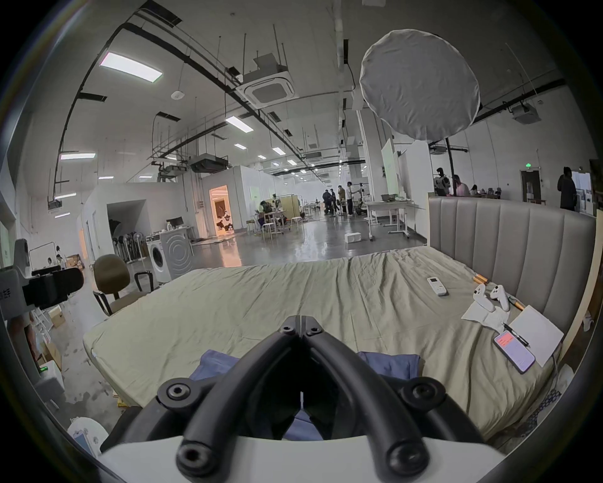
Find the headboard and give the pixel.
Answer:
(509,235)

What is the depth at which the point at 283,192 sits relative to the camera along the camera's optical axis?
26.536 feet

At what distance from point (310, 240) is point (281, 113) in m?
5.923

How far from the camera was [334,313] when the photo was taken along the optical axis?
60.3 centimetres

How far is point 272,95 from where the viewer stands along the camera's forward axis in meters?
2.822

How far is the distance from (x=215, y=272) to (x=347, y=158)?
25.813 ft

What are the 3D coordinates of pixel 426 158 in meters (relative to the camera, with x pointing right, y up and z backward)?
(1.945, 1.295, -2.148)

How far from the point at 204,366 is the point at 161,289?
973mm

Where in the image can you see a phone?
(514,351)

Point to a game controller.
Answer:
(491, 296)

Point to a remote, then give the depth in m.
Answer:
[436, 286], 0.591 m

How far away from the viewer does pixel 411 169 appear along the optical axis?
2.948 metres

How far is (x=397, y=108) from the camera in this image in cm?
91.0

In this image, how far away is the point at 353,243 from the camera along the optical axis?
344.1cm

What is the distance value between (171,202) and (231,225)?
3087 mm

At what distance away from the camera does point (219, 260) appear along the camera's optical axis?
12.498ft

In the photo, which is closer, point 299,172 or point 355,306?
point 355,306

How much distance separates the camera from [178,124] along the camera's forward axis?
16.658 feet

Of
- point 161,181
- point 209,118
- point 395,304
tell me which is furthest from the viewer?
point 161,181

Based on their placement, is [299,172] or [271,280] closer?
[271,280]

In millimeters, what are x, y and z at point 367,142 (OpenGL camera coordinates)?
(2291, 3429, -5307)
